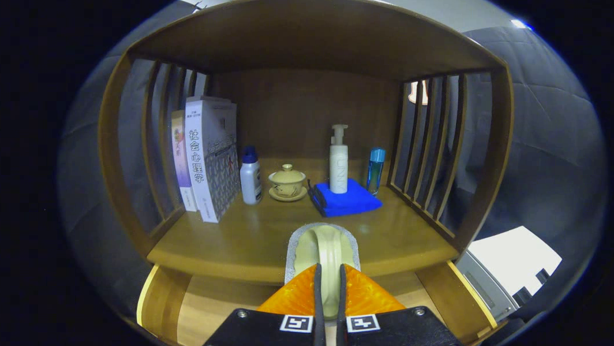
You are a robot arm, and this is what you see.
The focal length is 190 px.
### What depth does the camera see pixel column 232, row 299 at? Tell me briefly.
25.5 centimeters from the camera.

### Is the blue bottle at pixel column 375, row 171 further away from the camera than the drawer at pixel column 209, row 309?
yes

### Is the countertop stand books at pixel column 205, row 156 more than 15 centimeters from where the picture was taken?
yes

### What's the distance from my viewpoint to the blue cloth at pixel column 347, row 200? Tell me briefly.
Around 39.3 centimeters.

